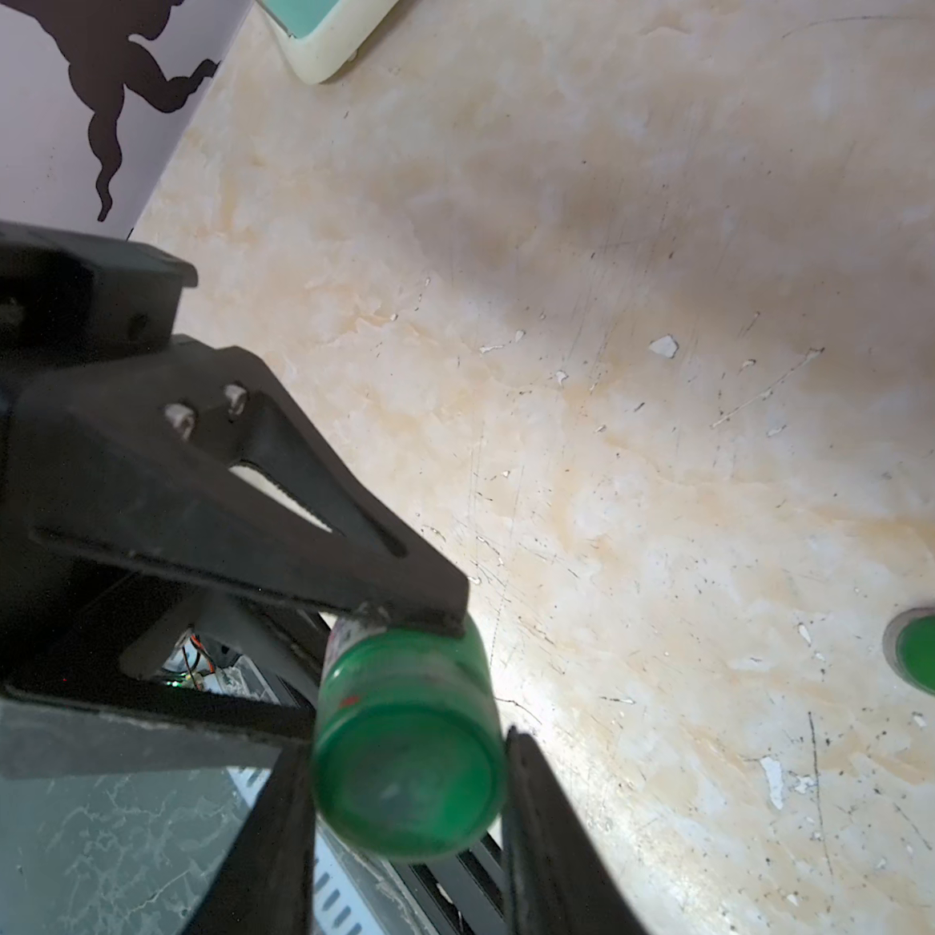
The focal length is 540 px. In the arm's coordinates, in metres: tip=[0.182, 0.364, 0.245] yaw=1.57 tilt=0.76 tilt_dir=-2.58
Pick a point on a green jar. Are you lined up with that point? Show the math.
Green jar: pixel (405, 739)
Where the gripper would land if lowered straight down: (403, 770)
Offset right in the image ~ 0.006 m
Offset up in the image ~ 0.008 m
Image right, in the arm's axes = (cos(yaw), sin(yaw)) = (cos(1.57), sin(1.57)) = (0.001, 1.000)
Image up, in the arm's axes = (-sin(yaw), cos(yaw)) = (-1.000, 0.001)
Move = offset right * image right + offset up * image up = 0.006 * (0.001, 1.000) + 0.008 * (-1.000, 0.001) = (-0.008, 0.006) m
New position = tip + move = (0.182, 0.364) + (-0.008, 0.006) = (0.174, 0.370) m
Distance to move = sqrt((-0.008)**2 + 0.006**2) = 0.010 m
Lined up (within 0.02 m)? 0.010 < 0.02, so yes
